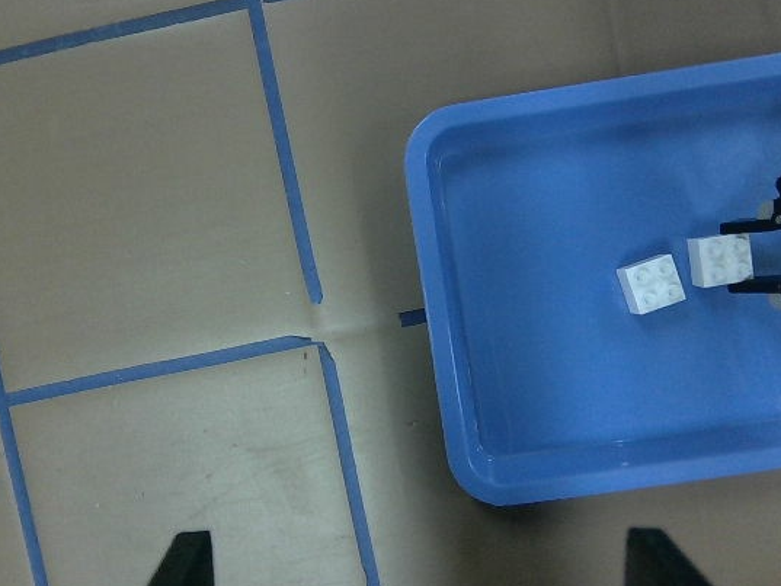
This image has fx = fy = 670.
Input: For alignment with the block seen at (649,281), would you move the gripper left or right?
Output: right
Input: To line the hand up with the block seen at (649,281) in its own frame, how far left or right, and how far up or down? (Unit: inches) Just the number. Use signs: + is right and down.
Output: [6.7, -1.3]
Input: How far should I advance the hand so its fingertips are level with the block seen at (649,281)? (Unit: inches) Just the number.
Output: 11.5
